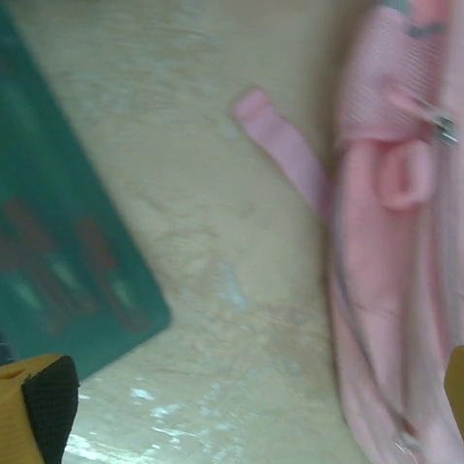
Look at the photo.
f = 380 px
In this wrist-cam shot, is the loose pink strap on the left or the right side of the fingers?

right

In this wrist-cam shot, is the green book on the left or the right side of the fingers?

left

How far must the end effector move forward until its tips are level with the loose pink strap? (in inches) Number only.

7.1

